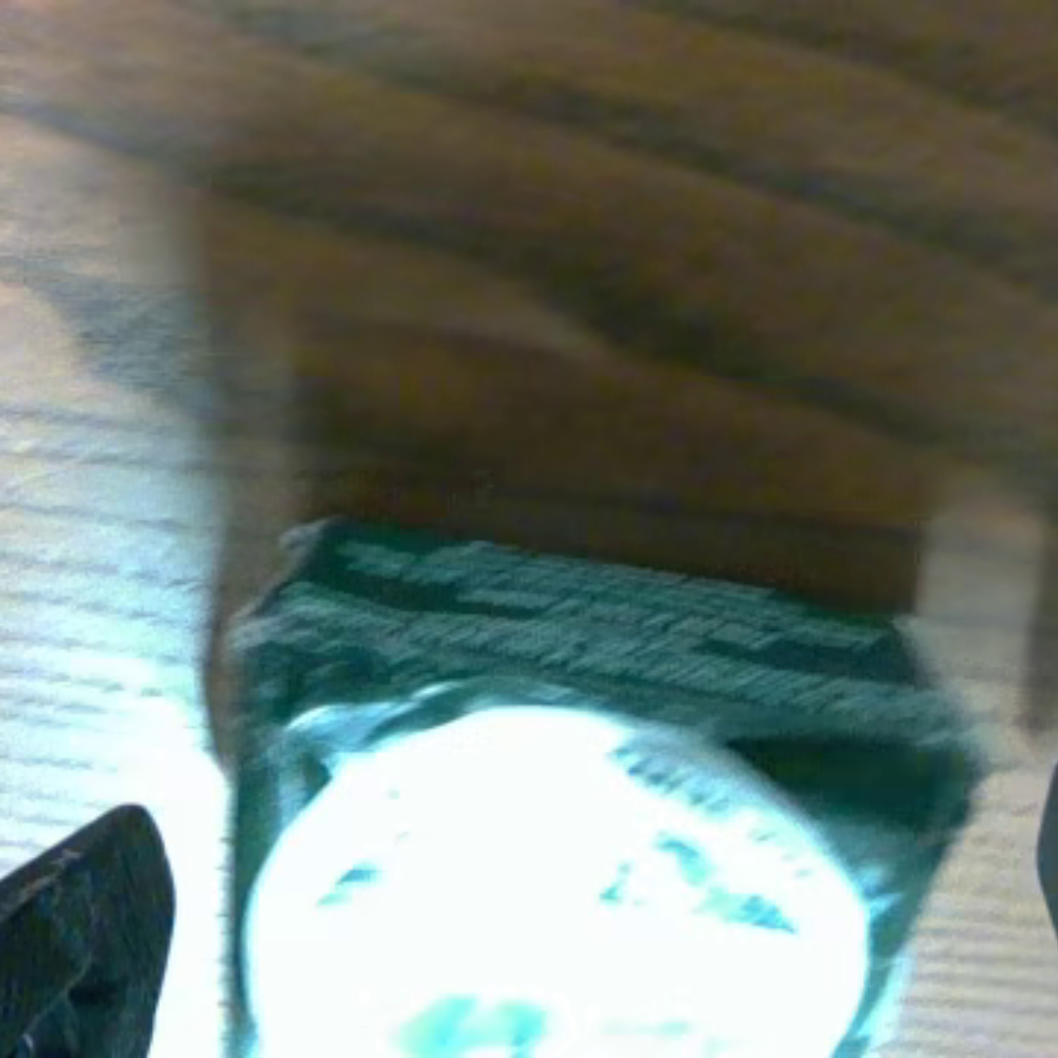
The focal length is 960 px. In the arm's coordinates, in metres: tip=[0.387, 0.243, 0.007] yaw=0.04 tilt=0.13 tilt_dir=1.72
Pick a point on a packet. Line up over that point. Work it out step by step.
Packet: at (609, 774)
Going straight down, the gripper lands at: (576, 875)
Offset right in the image ≈ 0.003 m
Offset up in the image ≈ 0.020 m
Image right, in the arm's axes = (cos(yaw), sin(yaw)) = (cos(0.04), sin(0.04)) = (0.999, 0.040)
Image up, in the arm's axes = (-sin(yaw), cos(yaw)) = (-0.040, 0.999)
Move = offset right * image right + offset up * image up = 0.003 * (0.999, 0.040) + 0.020 * (-0.040, 0.999) = (0.002, 0.020) m
Goal = tip + move = (0.387, 0.243) + (0.002, 0.020) = (0.389, 0.263) m
Distance to move = sqrt(0.002^2 + 0.020^2) = 0.02010 m
Lined up before moving (within 0.02 m)? 0.02010 >= 0.02, so no
